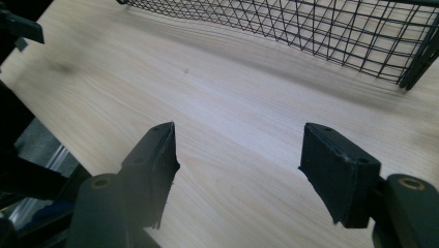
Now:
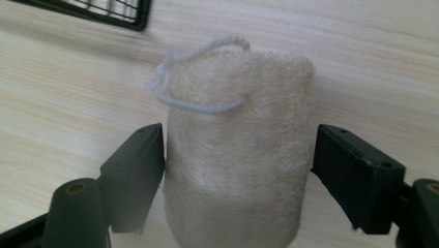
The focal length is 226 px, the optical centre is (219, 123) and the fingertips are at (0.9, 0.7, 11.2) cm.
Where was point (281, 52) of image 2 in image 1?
out of view
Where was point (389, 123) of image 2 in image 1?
out of view
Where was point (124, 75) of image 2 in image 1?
[376, 120]
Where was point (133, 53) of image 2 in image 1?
[390, 105]
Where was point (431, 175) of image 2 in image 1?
out of view
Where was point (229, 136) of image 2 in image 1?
out of view
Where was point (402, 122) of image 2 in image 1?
out of view
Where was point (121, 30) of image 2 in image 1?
[383, 89]
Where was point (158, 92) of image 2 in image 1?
[412, 137]
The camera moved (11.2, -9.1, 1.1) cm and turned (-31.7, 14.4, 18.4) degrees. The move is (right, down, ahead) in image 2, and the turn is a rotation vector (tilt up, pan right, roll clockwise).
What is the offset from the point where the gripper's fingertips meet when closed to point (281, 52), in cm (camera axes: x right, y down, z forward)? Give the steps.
Match in image 1: out of view, so can't triangulate
Depth by eye ≈ 12.3 cm
Right of the camera = (x - centre x) * depth / focal length = (281 - 219) * 12.3 / 226 = 3.4 cm
Down from the camera = (y - centre y) * depth / focal length = (52 - 123) * 12.3 / 226 = -3.9 cm
From the fingertips = (right, down, depth) - fingertips = (3.4, -3.9, 12.3) - (0.9, 0.7, 11.2) = (2.5, -4.6, 1.1) cm
Is that point where the fingertips would close? no
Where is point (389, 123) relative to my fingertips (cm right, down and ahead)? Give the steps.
Match in image 1: out of view, so can't triangulate
Depth by eye ≈ 12.5 cm
Right of the camera ≈ 9.6 cm
Down from the camera ≈ 0.0 cm
From the fingertips = (right, down, depth) - fingertips = (9.6, 0.0, 12.5) - (0.9, 0.7, 11.2) = (8.7, -0.7, 1.3) cm
Is that point where the fingertips would close? no
